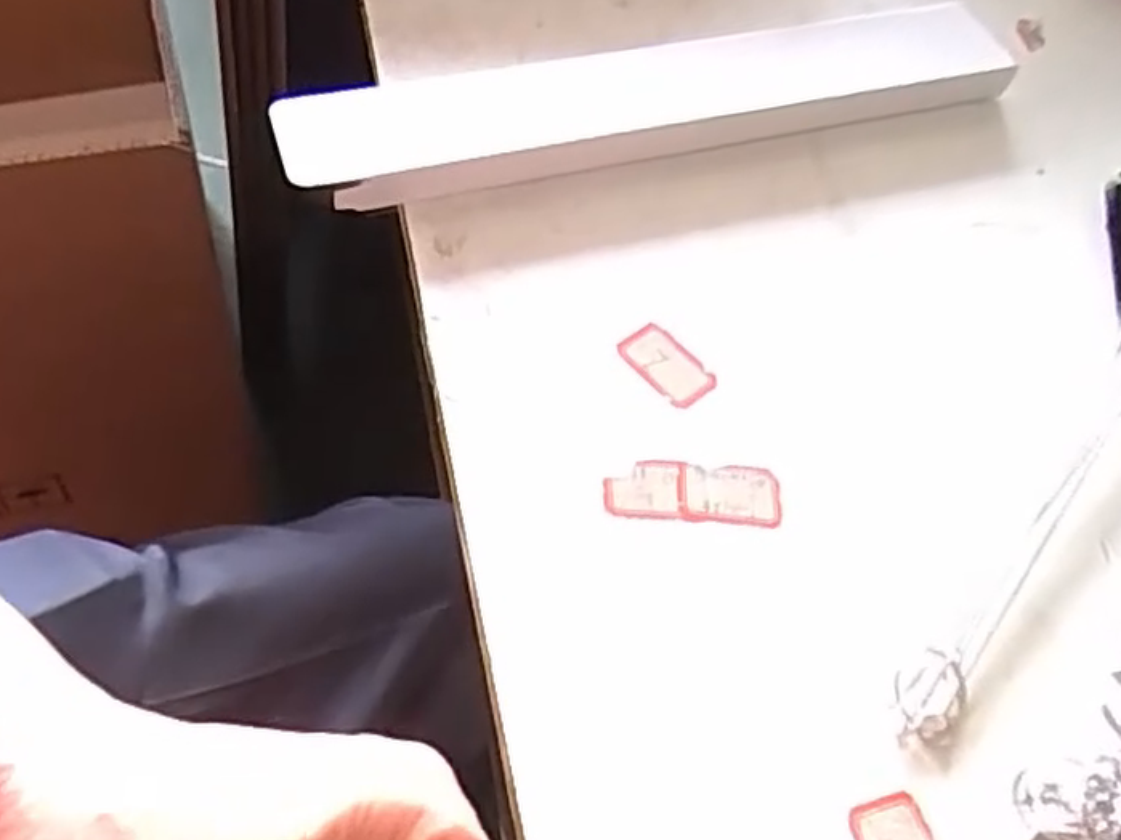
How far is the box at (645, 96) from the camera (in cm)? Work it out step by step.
Edge pixels: (280, 159), (1010, 53)
Real size ≈ 32.6 cm
Size in pixels = sqrt((1010 - 280)^2 + (159 - 53)^2) = 738 px
Focal length ≈ 1020 px
Depth = focal length * real size / size in pixels = 1020 * 32.6 / 738 = 45.1 cm
